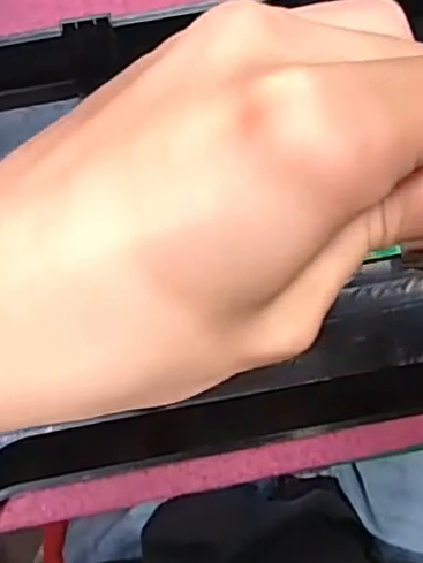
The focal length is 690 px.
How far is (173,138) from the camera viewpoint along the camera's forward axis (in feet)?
0.36

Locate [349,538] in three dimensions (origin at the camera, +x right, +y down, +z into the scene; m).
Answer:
(0.076, 0.143, 0.417)

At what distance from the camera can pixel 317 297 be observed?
0.459 feet

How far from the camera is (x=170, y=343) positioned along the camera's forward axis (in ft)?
0.40

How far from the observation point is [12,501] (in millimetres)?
239

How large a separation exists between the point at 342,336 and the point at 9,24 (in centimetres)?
16.7

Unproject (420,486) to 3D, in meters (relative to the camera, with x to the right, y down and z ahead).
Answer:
(0.115, 0.113, 0.416)

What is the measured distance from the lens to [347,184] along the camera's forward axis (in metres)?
0.11

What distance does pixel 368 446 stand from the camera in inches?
9.91

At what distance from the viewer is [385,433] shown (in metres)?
0.25

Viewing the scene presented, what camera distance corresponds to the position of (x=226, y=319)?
0.404 feet

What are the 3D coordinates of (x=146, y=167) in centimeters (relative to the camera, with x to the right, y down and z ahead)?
(-1.1, -1.9, 11.2)

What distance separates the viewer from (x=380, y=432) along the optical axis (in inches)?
9.90
